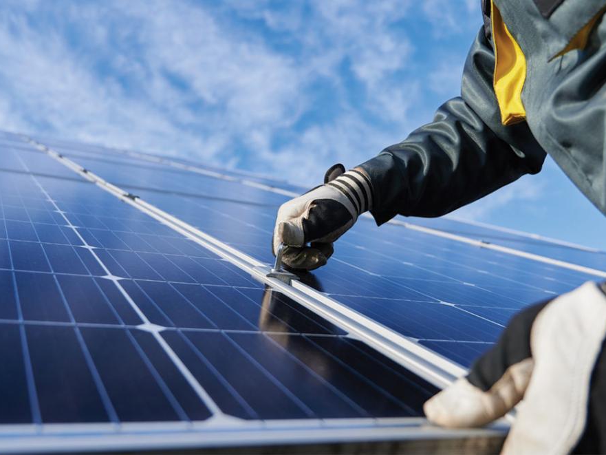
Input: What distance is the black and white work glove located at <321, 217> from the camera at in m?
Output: 1.3 metres
